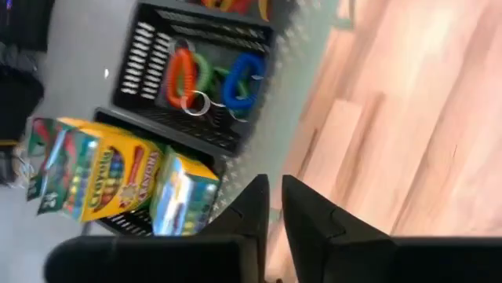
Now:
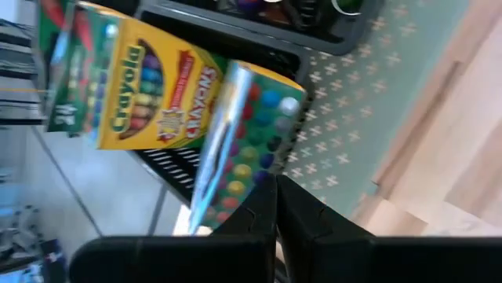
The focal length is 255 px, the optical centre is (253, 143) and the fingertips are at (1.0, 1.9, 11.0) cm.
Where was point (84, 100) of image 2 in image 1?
[66, 188]
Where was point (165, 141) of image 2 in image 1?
[124, 207]
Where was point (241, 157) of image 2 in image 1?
[188, 218]
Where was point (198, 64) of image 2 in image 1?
[146, 151]
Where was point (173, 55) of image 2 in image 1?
[130, 150]
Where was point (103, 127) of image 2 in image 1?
[84, 207]
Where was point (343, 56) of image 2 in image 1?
[236, 158]
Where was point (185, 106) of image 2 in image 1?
[138, 180]
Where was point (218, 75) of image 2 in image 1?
[160, 154]
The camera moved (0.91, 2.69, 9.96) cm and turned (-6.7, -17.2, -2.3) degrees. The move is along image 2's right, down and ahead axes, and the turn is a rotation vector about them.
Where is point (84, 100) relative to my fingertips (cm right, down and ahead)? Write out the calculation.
Match in image 1: (66, 188)
Lens distortion: small
Without the rotation = (66, 188) rotated by (6.7, 17.2, 2.3) degrees = (165, 148)
Parallax in x = 165 - 84 = 81 px
Pixels from centre = 165 - 253 = -88 px
Depth = (focal length * move right - pixels from centre * move ahead) / parallax = (255 * 0.91 - (-88) * 9.96) / 81 = (232.05 - (-876.48)) / 81 = 1108.53 / 81 = 13.7 cm
Right of the camera ~ -9.2 cm
Down from the camera ~ -2.4 cm
From the fingertips = (right, down, depth) - fingertips = (-9.2, -2.4, 13.7) - (1.0, 1.9, 11.0) = (-10.2, -4.3, 2.7) cm
Between the fingers? no
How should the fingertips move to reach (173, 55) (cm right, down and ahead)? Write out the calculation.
Match in image 1: (130, 150)
Lens distortion: small
Without the rotation = (130, 150) rotated by (6.7, 17.2, 2.3) degrees = (215, 118)
Parallax in y = 118 - 55 = 63 px
Pixels from centre = 118 - 143 = -25 px
Depth = (focal length * move down - pixels from centre * move ahead) / parallax = (255 * 2.69 - (-25) * 9.96) / 63 = (685.95 - (-249)) / 63 = 934.95 / 63 = 14.8 cm
Right of the camera = (x - centre x) * depth / focal length = (173 - 253) * 14.8 / 255 = -4.6 cm
Down from the camera = (y - centre y) * depth / focal length = (55 - 143) * 14.8 / 255 = -5.1 cm
From the fingertips = (right, down, depth) - fingertips = (-4.6, -5.1, 14.8) - (1.0, 1.9, 11.0) = (-5.6, -7.0, 3.8) cm
Between the fingers? no
